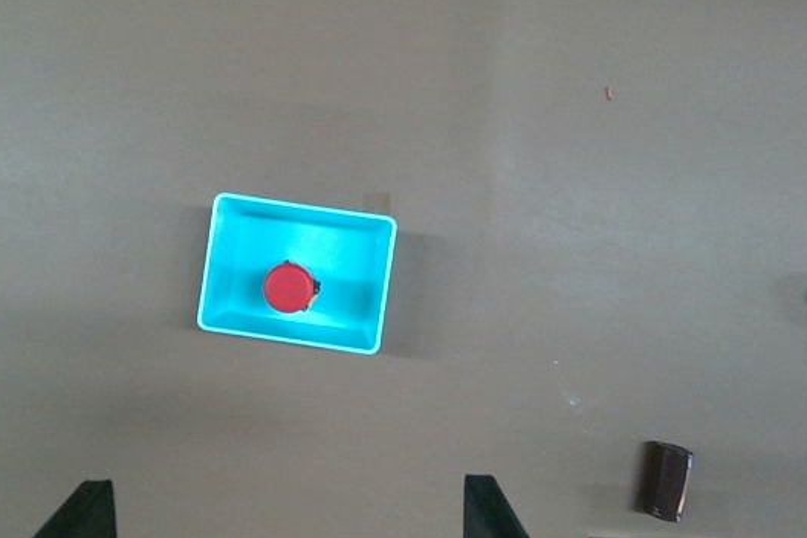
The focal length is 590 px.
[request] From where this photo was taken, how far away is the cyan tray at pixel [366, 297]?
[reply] 21.1 inches.
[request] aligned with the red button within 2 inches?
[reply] Yes
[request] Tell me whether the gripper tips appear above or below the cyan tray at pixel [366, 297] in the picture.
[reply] The gripper tips appear below the cyan tray at pixel [366, 297] in the picture.
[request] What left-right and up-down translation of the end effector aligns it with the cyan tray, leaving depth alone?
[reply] The offset is 1.6 inches to the right and 0.1 inches up.
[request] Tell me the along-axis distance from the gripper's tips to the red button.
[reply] 11.7 inches or so.
